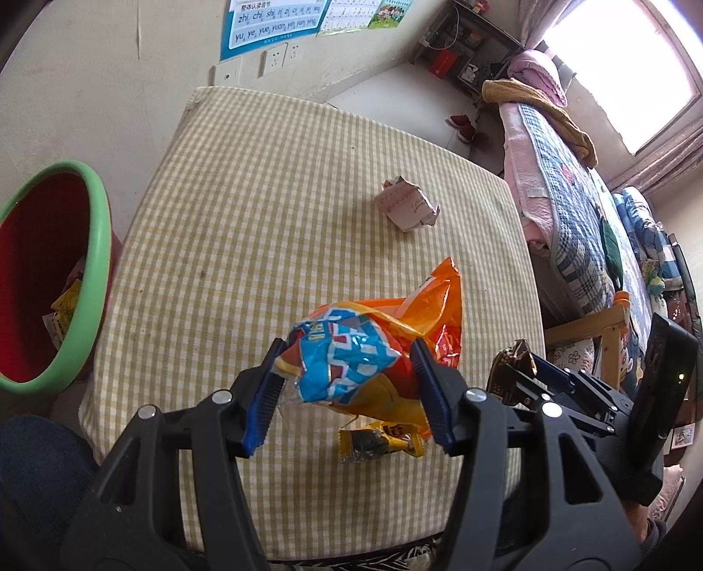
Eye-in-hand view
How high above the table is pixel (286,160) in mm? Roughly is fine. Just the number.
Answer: 0
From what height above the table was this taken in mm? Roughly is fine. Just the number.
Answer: 220
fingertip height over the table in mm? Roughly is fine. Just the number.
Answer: 94
